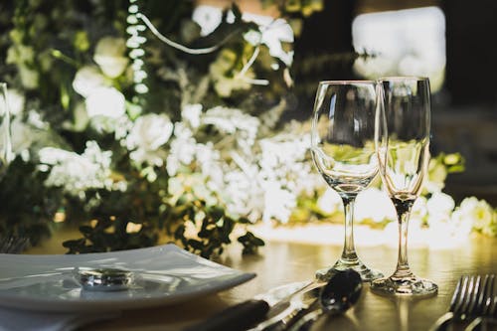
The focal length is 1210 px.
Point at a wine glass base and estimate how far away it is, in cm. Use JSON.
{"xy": [404, 286], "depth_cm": 114.0}
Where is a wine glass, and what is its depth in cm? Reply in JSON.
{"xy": [403, 166], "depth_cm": 113.2}
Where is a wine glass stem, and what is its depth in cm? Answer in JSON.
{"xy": [403, 239], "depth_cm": 114.5}
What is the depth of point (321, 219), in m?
1.631
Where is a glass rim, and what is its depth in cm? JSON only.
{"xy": [346, 82], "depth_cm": 117.5}
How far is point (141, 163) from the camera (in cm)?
158.1
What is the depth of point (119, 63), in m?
1.684
